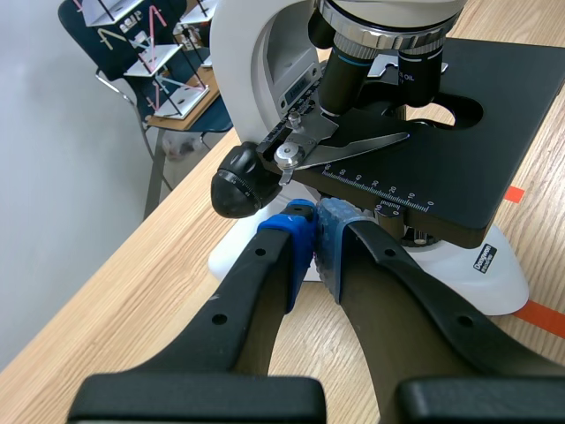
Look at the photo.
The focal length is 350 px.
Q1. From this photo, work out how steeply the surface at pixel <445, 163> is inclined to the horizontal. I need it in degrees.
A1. approx. 2 deg

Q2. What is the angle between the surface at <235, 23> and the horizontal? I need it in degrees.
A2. approx. 83 deg

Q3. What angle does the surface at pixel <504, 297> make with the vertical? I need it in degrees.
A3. approx. 23 deg

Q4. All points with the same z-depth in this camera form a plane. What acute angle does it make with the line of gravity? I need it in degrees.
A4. approx. 50 deg

